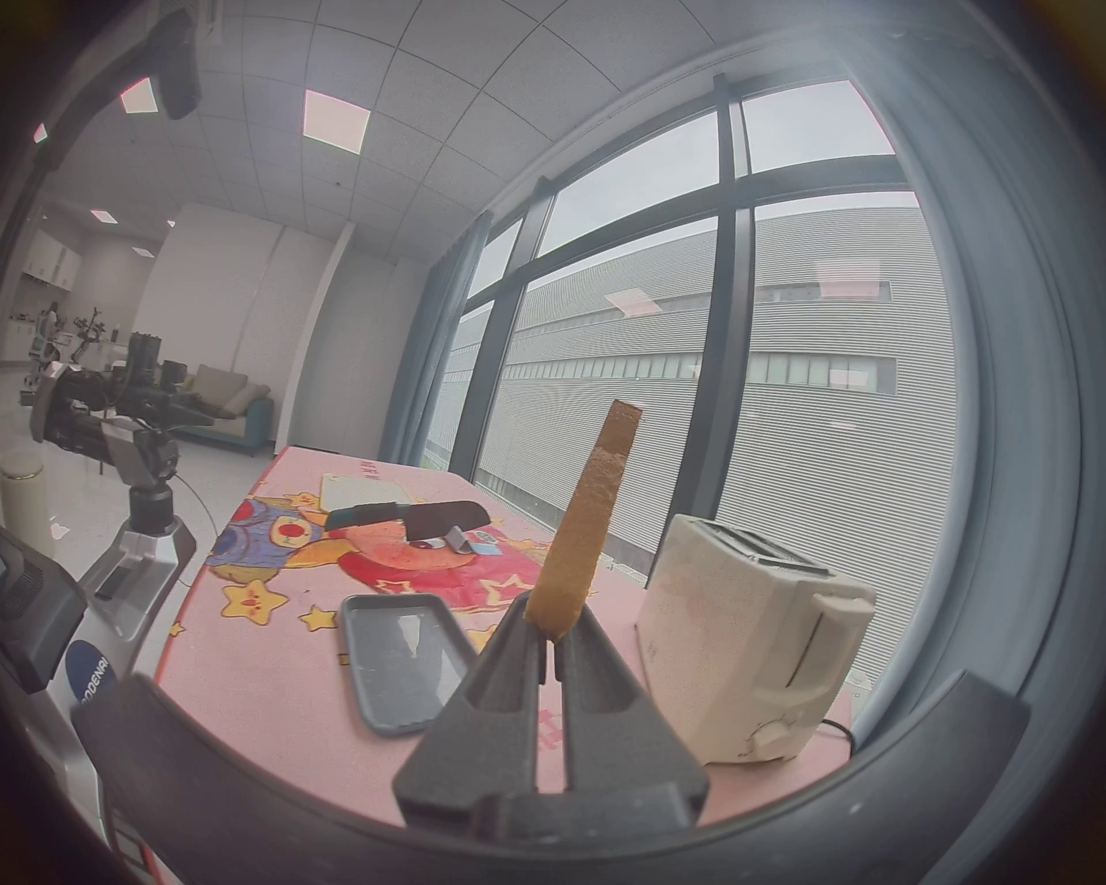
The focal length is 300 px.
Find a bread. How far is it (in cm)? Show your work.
Pixel: (587, 521)
Endpoints: (565, 512), (608, 528)
Span in the image = sqrt((608 - 565)^2 + (528 - 512)^2) = 46 px
Real span: about 1.2 cm
Distance = focal length * real span / span in the image = 300 * 1.2 / 46 = 7.8 cm
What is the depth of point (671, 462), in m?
0.879
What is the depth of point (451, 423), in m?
2.166
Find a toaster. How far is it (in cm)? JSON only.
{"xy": [742, 632], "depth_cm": 14.9}
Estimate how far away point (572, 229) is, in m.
1.614
